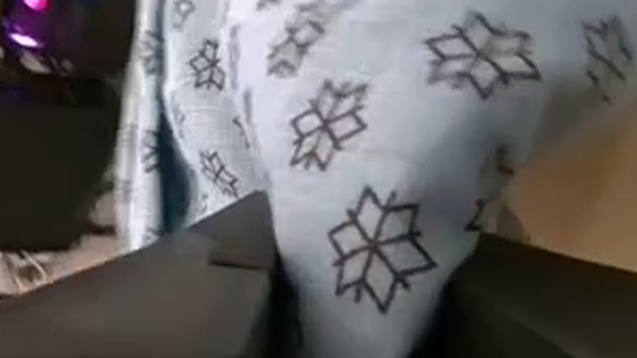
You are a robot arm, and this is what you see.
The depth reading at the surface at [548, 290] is 0.07 m.
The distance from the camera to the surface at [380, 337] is 0.07 m.
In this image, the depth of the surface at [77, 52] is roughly 2.06 m.
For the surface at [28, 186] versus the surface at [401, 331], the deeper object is the surface at [28, 186].
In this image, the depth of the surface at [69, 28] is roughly 2.03 m.
